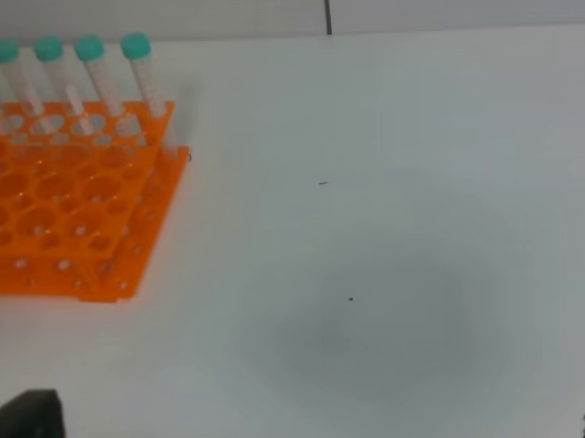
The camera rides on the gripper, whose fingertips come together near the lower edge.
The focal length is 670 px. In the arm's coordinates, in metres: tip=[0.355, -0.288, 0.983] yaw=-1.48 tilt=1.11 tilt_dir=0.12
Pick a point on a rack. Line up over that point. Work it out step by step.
Rack: pixel (46, 205)
Going straight down, the gripper lands: below the picture
Error right in the picture ≈ -0.201 m
Error up in the picture ≈ 0.298 m
Picture right, in the arm's axes = (cos(yaw), sin(yaw)) = (cos(-1.48), sin(-1.48)) = (0.091, -0.996)
Picture up, in the arm's axes = (-sin(yaw), cos(yaw)) = (0.996, 0.091)
Move = error right × picture right + error up × picture up = -0.201 × (0.091, -0.996) + 0.298 × (0.996, 0.091) = (0.279, 0.227) m
Goal = tip + move = (0.355, -0.288) + (0.279, 0.227) = (0.634, -0.061) m
Distance to move = √(0.279² + 0.227²) = 0.360 m
Lined up before the move (within 0.02 m)? 0.360 ≥ 0.02, so no
